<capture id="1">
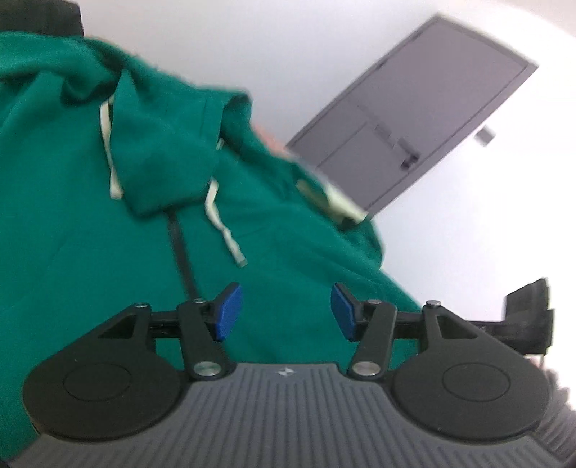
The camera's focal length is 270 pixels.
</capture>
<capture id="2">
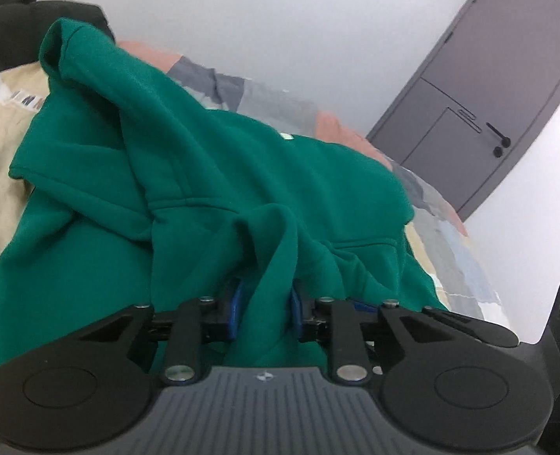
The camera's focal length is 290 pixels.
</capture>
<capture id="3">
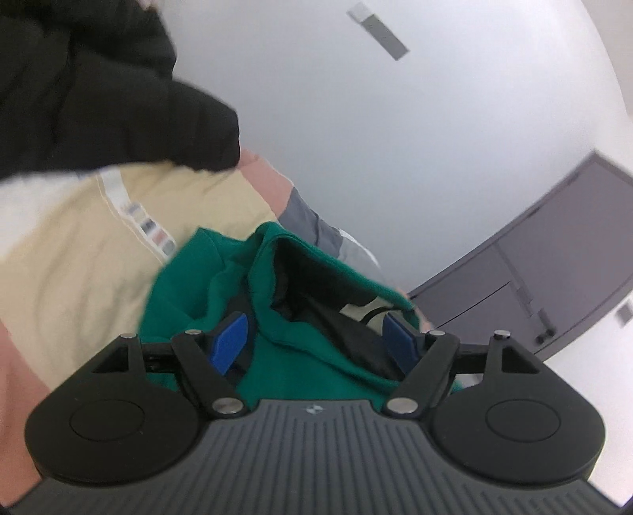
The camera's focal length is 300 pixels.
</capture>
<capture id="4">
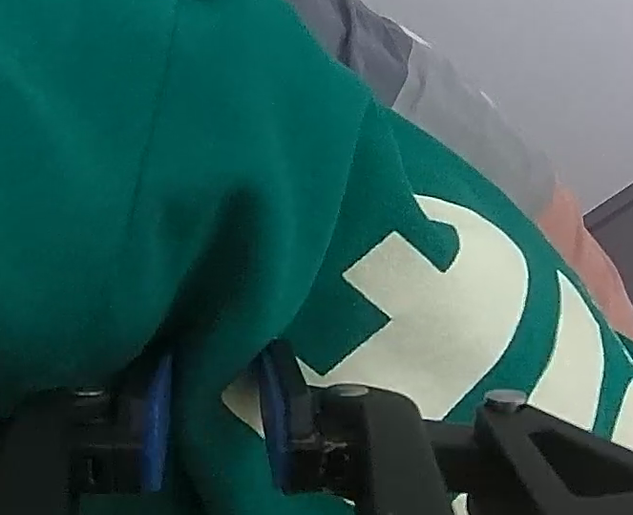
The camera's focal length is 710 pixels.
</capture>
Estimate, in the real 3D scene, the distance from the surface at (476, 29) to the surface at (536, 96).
23.8 centimeters.
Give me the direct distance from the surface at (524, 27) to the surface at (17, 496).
169.1 centimeters.
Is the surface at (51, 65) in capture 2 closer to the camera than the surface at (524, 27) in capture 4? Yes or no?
Yes.
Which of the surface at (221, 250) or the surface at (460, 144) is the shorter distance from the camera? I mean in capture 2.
The surface at (221, 250).
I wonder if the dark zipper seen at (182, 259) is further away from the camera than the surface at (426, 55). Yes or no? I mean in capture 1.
No.
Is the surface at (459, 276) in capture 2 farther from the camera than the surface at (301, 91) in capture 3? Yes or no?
No.
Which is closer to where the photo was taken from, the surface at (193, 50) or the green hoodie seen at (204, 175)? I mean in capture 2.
The green hoodie seen at (204, 175).
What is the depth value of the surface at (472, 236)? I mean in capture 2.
115.2 centimeters.
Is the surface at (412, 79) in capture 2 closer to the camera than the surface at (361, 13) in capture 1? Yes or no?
No.
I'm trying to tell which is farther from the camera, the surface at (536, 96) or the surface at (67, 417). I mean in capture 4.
The surface at (536, 96).
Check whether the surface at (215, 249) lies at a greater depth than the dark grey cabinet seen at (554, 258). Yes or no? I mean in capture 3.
No.
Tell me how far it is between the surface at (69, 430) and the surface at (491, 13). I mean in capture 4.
164.4 centimeters.
